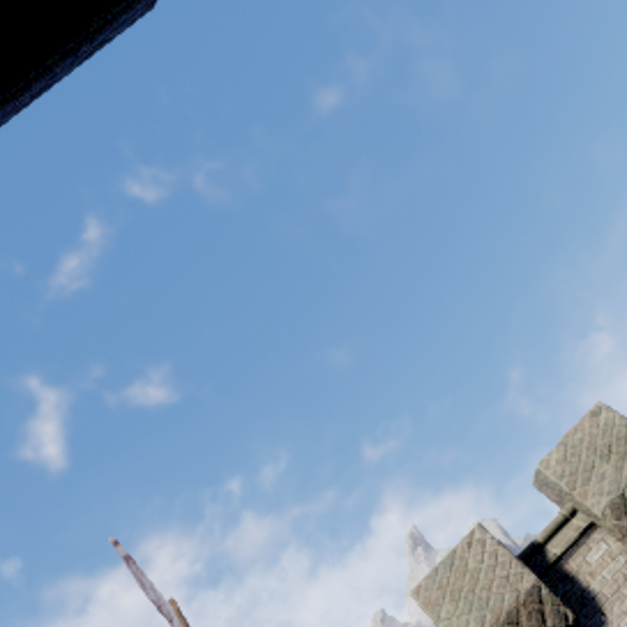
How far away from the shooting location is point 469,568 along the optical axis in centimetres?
951

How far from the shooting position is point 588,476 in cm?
953

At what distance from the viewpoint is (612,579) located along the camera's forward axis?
8.98 meters

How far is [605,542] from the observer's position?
30.6 ft

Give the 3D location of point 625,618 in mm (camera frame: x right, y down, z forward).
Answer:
(3932, 3851, 8598)

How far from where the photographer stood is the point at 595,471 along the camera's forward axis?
9520mm

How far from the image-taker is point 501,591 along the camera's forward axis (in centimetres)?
908

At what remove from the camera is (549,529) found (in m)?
9.85

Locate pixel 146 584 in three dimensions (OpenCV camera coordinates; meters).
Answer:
(-2.61, 4.42, 11.98)

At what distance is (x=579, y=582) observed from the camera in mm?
9169

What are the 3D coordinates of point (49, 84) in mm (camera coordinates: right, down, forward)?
(-1227, -1072, 3785)

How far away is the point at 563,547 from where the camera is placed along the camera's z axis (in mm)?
9485
